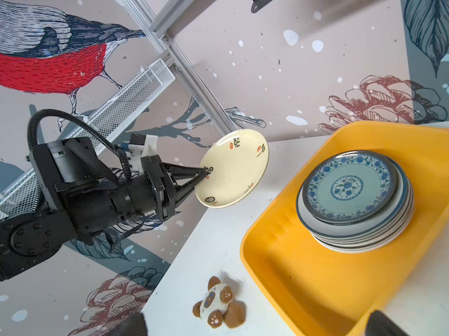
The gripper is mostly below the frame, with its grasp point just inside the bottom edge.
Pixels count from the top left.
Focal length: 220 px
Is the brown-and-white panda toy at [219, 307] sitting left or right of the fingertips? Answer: Left.
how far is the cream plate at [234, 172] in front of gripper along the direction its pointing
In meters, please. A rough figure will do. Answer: The cream plate at [234, 172] is 0.31 meters ahead.
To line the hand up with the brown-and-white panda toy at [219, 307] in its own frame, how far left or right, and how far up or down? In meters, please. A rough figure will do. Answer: Move the gripper 0.07 meters left and 0.28 meters down.
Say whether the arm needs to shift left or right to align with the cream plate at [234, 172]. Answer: Left, no doubt.
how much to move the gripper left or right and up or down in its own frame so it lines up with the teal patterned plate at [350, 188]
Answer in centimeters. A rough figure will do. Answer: The in-plane displacement from the gripper axis to the teal patterned plate at [350, 188] amounts to 17 centimeters right and 8 centimeters down.
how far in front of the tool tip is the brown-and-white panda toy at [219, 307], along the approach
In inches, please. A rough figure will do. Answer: I'd say 9 inches.
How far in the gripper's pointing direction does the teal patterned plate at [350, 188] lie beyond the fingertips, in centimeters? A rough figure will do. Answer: Close to 29 centimeters.
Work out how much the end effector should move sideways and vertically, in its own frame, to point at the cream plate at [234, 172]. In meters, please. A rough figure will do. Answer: Aligning the claw with the cream plate at [234, 172] in the gripper's frame takes 0.04 meters left and 0.06 meters down.
